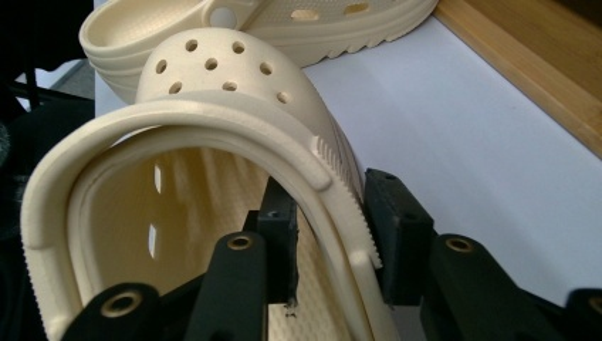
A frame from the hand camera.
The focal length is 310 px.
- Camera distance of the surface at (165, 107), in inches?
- Around 3 inches
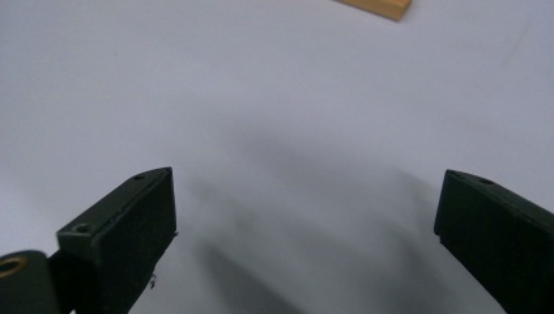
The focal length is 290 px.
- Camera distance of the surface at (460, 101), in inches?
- Around 6 inches
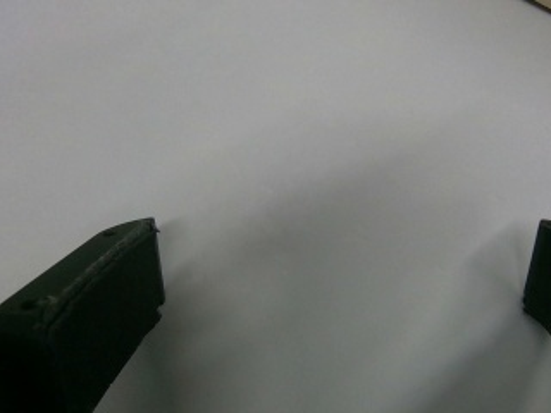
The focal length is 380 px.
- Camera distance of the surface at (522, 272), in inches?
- Around 4 inches
